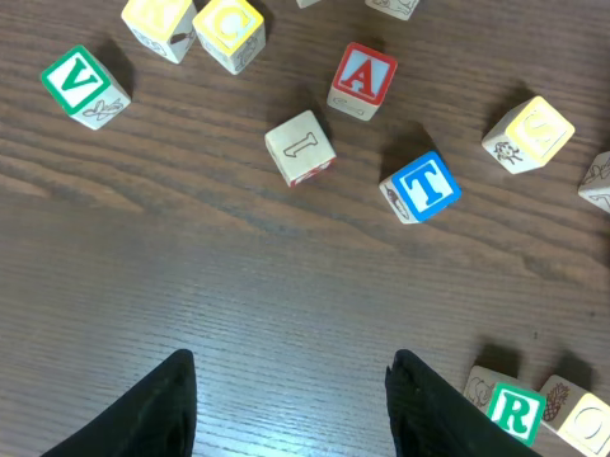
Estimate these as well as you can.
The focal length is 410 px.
Distance from the fingertips to the block @ [84, 88]: 20.5 cm.
In the photo, the wooden cube @ [533, 131] is found to the right of the gripper.
For the fingertips to be even with the wooden cube @ [533, 131], the arm must advance 15.8 cm.
To point straight at the wooden cube @ [533, 131], the robot's hand shifts in its camera picture up.
